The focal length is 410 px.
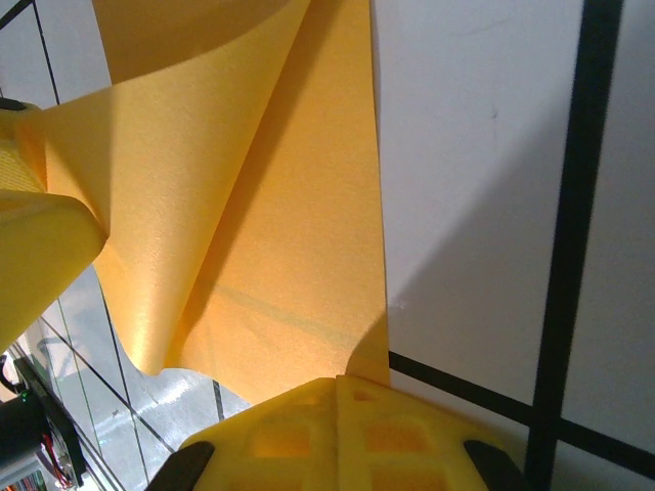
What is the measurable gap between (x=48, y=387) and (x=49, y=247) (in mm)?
433

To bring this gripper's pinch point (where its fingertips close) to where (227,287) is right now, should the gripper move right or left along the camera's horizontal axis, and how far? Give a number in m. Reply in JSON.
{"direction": "left", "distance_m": 0.031}

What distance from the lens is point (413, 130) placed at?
0.212 ft

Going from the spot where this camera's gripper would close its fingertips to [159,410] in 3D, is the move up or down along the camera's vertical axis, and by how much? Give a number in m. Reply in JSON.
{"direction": "down", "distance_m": 0.042}

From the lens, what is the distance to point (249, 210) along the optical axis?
3.92 inches

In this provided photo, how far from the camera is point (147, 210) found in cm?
9.6

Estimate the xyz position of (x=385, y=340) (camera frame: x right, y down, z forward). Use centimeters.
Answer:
(1.2, 1.8, 8.1)

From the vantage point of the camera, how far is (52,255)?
0.091 metres

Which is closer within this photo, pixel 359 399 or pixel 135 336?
pixel 359 399

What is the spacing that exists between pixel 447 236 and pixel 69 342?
31.3 centimetres

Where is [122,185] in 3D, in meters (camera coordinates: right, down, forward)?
(-0.048, -0.015, 0.095)

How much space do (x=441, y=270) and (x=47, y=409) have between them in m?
0.487

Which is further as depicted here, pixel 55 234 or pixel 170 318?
pixel 170 318

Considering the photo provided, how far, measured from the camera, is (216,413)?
148mm

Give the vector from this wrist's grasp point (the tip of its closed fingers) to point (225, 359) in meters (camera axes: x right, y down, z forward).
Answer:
(-0.035, 0.001, 0.036)

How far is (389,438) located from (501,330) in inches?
1.10

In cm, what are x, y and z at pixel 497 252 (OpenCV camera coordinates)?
(2.6, 0.0, 6.1)

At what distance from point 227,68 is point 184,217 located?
3.7 cm

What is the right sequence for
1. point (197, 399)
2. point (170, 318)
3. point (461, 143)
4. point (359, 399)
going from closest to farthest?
point (461, 143) → point (359, 399) → point (170, 318) → point (197, 399)

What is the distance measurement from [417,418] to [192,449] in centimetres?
3.7

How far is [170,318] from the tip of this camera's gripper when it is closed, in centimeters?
6.1

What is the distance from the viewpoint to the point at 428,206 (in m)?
0.067

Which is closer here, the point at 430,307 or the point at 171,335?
the point at 430,307

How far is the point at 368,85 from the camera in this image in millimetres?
68

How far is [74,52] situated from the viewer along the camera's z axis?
14.9 cm

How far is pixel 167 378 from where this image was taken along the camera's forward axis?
0.565ft

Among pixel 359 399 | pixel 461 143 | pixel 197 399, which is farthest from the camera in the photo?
pixel 197 399
